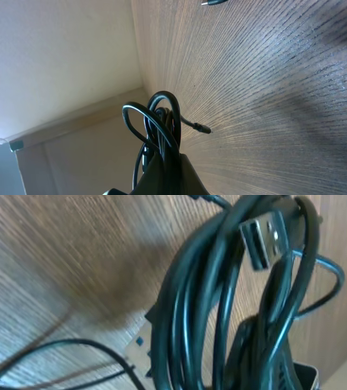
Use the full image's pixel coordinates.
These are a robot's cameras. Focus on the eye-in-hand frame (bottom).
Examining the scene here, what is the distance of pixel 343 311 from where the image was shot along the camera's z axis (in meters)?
0.506

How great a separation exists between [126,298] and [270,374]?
112 millimetres

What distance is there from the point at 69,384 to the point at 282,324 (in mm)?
161

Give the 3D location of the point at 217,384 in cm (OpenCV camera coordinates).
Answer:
(1.9, 4.0, 12.9)

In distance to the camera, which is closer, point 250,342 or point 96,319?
point 250,342

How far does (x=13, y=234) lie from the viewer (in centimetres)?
14.6

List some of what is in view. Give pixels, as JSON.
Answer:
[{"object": "cables", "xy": [199, 297]}]

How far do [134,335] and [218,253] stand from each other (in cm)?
14.1

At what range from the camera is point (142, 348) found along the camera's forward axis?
0.246 metres

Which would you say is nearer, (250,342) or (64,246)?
(250,342)

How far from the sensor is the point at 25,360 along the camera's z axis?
0.611ft

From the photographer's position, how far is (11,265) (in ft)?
0.500

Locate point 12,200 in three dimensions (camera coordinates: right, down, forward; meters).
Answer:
(-0.070, -0.040, 0.139)

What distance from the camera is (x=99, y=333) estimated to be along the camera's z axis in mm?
210

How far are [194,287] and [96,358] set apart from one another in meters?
0.136

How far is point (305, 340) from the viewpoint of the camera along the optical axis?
0.468m

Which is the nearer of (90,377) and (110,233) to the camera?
(110,233)

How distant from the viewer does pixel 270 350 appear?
12.3 cm
